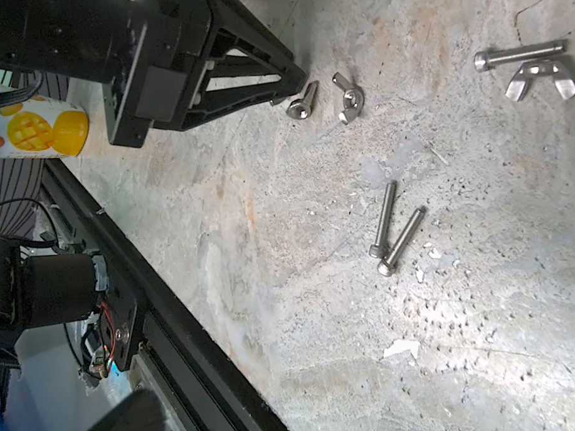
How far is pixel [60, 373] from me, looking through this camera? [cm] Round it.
approx. 59 cm

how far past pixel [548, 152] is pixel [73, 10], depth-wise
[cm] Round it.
approx. 3 cm

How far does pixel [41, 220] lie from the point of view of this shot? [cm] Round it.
approx. 69 cm

